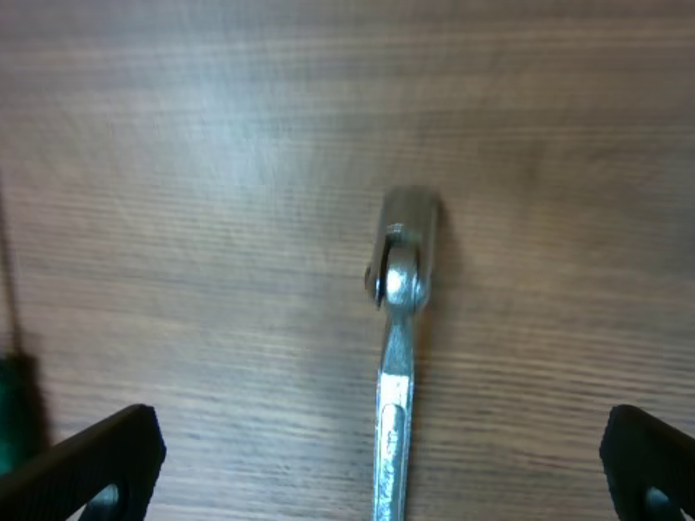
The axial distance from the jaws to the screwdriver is 4 cm.
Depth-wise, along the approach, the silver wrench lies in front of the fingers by 3 cm.
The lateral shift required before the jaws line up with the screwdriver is 12 cm left.
